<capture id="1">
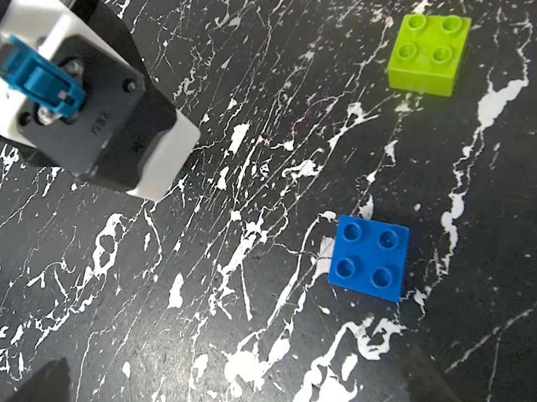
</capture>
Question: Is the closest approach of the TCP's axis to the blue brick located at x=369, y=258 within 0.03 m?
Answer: no

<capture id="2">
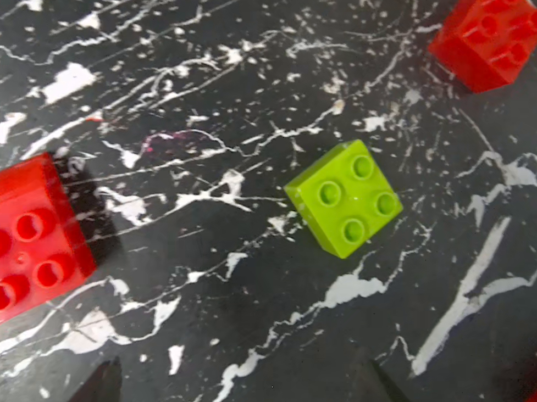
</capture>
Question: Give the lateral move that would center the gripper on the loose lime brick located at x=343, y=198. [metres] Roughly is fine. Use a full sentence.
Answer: With respect to the gripper tips, the lateral displacement of the loose lime brick located at x=343, y=198 is 0.04 m right.

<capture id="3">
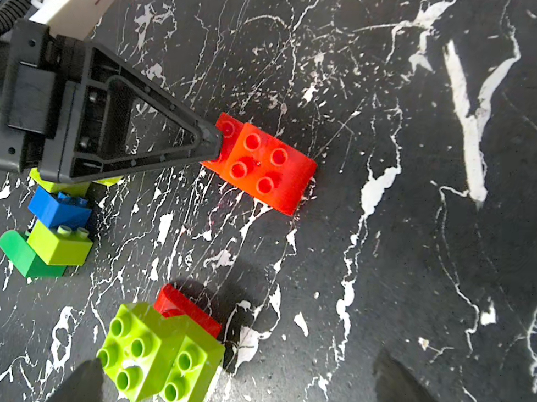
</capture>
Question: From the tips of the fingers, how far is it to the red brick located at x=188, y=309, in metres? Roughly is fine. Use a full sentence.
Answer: Measured at the fingertips, my distance to the red brick located at x=188, y=309 is 0.14 m.

